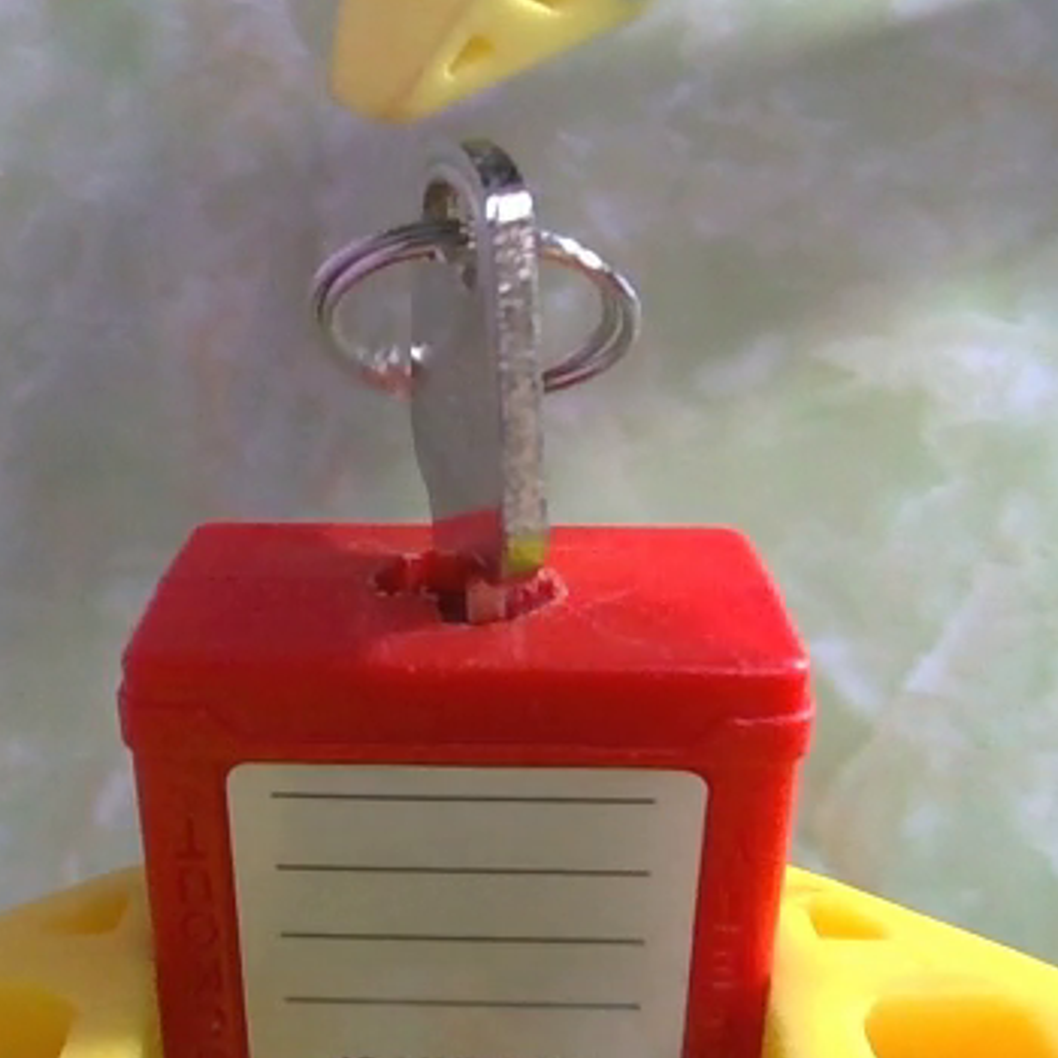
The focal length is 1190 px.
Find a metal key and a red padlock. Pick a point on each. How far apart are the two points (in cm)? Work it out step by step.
Metal key: pixel (479, 412), depth ≈ 6.7 cm
Red padlock: pixel (467, 866), depth ≈ 6.6 cm
Difference in the image plane ≈ 2.5 cm
Depth difference = 6.7 - 6.6 = 0.1 cm
Distance = sqrt(difference in the image plane^2 + depth difference^2) = sqrt(2.5^2 + 0.1^2) = 2.5 cm
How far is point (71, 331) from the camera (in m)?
0.399
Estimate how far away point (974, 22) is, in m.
0.356
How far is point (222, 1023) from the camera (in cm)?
7.1
